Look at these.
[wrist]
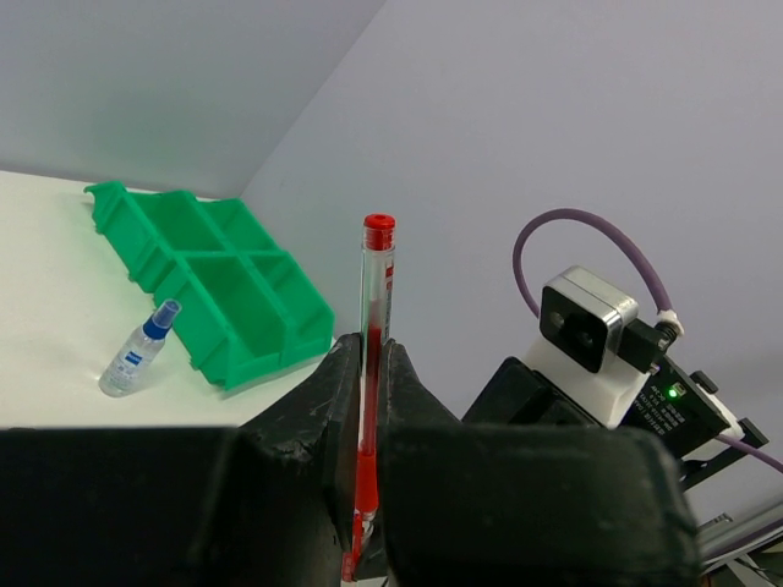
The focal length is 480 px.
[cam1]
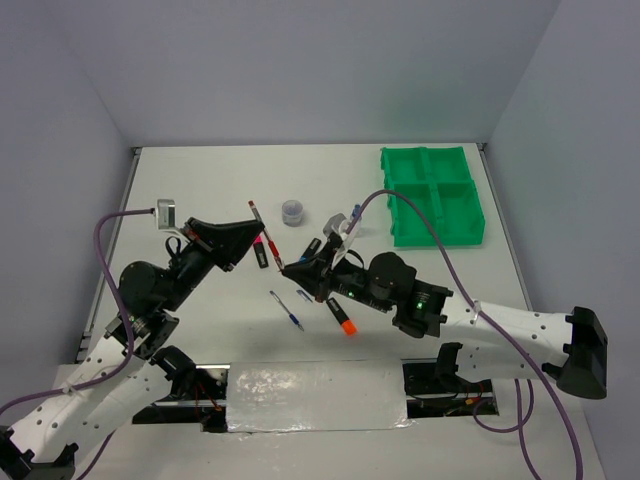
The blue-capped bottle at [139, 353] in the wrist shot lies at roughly 18 in from the camera.
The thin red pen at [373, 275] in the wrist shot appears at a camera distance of 5 in.
